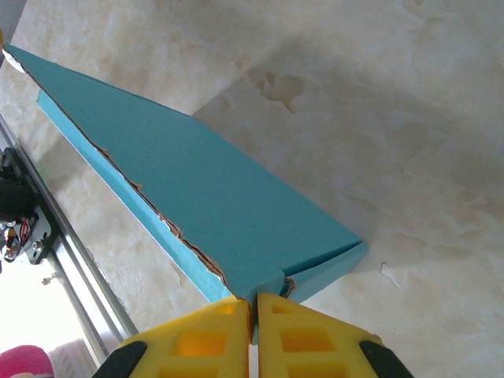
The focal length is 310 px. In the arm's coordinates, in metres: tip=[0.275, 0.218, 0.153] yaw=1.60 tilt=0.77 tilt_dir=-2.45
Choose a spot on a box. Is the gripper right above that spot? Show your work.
Box: at (205, 190)
Going straight down, the gripper lands at: (301, 290)
Error right in the image ~ -0.046 m
Error up in the image ~ 0.043 m
Image right, in the arm's axes = (cos(yaw), sin(yaw)) = (cos(1.60), sin(1.60)) = (-0.029, 1.000)
Image up, in the arm's axes = (-sin(yaw), cos(yaw)) = (-1.000, -0.029)
Move = error right * image right + error up * image up = -0.046 * (-0.029, 1.000) + 0.043 * (-1.000, -0.029) = (-0.042, -0.047) m
Goal = tip + move = (0.275, 0.218) + (-0.042, -0.047) = (0.233, 0.171) m
Distance to move = sqrt((-0.042)**2 + (-0.047)**2) = 0.063 m
Lined up (within 0.02 m)? 0.063 >= 0.02, so no
